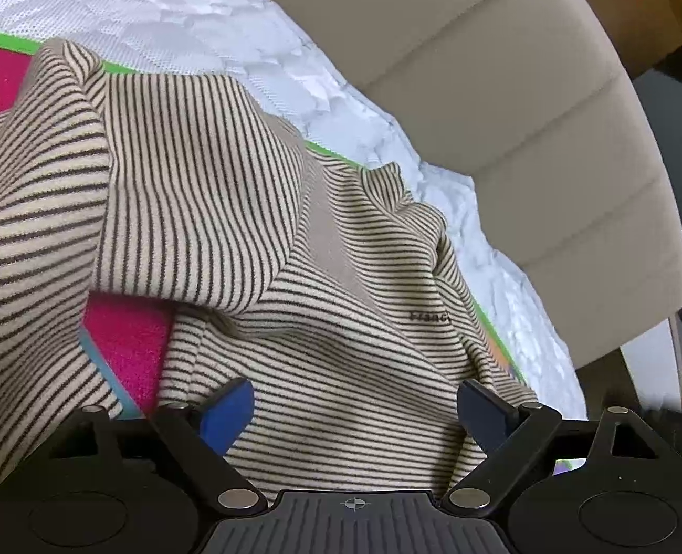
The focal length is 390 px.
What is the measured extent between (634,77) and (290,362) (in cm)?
109.1

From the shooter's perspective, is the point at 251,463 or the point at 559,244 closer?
the point at 251,463

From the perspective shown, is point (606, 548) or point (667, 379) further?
point (667, 379)

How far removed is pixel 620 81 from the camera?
0.38 metres

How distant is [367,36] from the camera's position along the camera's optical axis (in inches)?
15.93

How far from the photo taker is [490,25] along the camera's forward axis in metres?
0.37

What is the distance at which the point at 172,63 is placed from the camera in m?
0.21

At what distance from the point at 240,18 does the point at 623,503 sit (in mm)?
420

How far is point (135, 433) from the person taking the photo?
8.0 cm

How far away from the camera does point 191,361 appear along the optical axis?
0.388ft

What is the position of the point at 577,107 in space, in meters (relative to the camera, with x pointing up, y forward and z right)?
(0.226, 0.414, 0.307)

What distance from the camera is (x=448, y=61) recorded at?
41.1 centimetres

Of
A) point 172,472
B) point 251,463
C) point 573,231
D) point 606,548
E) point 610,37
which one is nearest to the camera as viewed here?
point 606,548

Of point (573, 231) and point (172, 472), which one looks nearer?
point (172, 472)

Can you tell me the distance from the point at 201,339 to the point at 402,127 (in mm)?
424

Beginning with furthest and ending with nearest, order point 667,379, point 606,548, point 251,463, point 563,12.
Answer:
1. point 667,379
2. point 563,12
3. point 251,463
4. point 606,548

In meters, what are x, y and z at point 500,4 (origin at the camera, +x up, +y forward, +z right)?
(0.325, 0.356, 0.184)

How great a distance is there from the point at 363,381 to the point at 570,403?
55.0cm

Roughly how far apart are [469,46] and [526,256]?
32.3 centimetres

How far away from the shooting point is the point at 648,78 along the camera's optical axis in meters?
0.69

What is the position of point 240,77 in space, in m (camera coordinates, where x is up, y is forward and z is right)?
(0.150, 0.264, -0.077)

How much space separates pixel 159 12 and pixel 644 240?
71.3 cm

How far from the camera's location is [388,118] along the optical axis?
1.473ft
